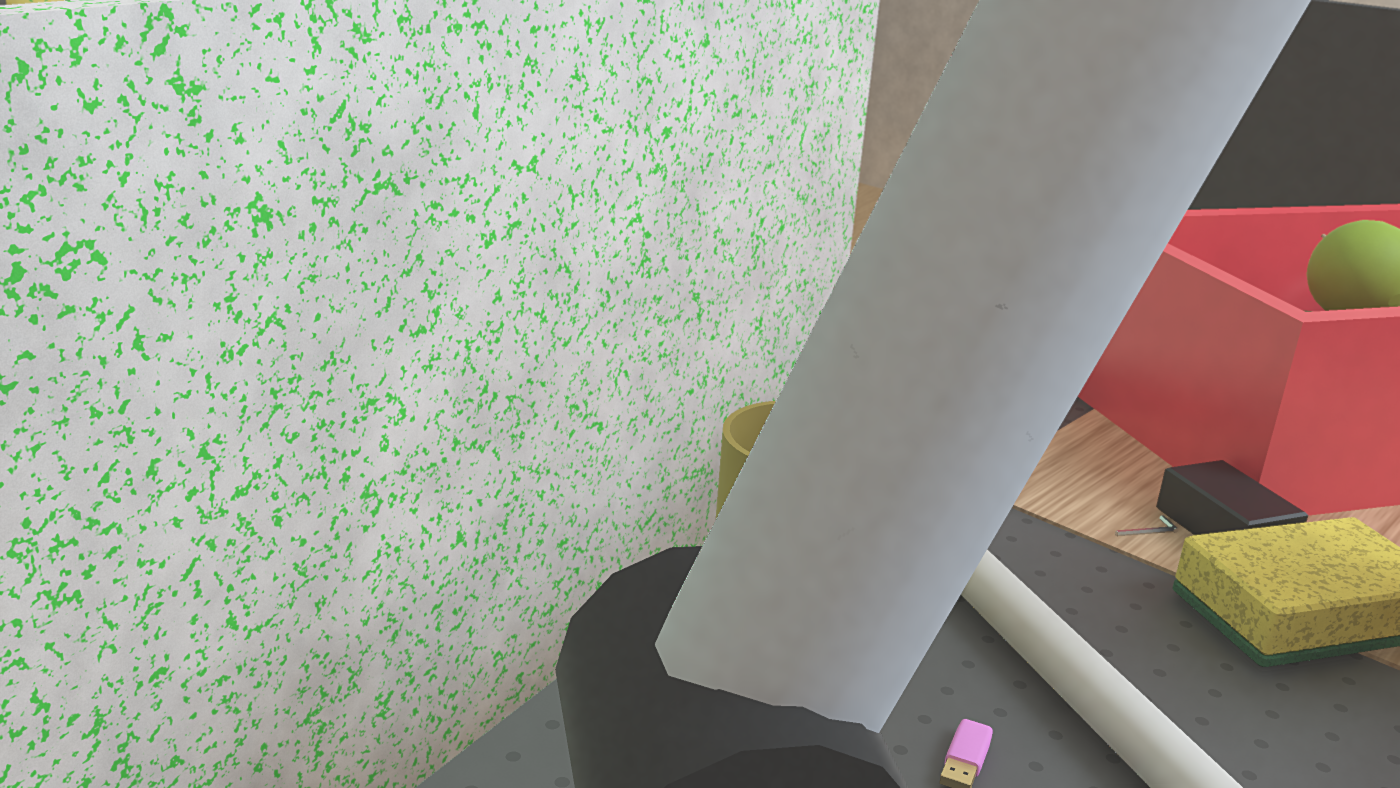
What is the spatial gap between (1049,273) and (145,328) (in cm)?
44.3

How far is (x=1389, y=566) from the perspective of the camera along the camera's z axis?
2.025 feet

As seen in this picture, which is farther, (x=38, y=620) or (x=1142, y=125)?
(x=38, y=620)

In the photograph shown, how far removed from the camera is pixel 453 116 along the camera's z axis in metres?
0.673

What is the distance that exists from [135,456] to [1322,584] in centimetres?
54.3

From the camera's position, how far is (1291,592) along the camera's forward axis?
589 mm

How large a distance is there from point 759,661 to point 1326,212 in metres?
0.780

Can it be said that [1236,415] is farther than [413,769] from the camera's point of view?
No

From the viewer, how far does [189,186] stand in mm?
548

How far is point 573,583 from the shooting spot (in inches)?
35.58

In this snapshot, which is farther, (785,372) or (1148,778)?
(785,372)

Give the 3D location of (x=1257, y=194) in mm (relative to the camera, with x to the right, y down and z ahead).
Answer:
(505, -181, 1159)

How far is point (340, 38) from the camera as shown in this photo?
595 millimetres

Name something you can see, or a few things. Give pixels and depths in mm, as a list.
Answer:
- block (1221,500): 679 mm
- sponge (1296,589): 592 mm

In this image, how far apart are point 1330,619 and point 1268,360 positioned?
0.532 ft

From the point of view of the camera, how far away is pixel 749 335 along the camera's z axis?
102.9cm

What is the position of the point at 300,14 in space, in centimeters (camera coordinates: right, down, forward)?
(-17.9, -17.0, 57.2)

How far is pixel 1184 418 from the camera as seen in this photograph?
76.1 cm
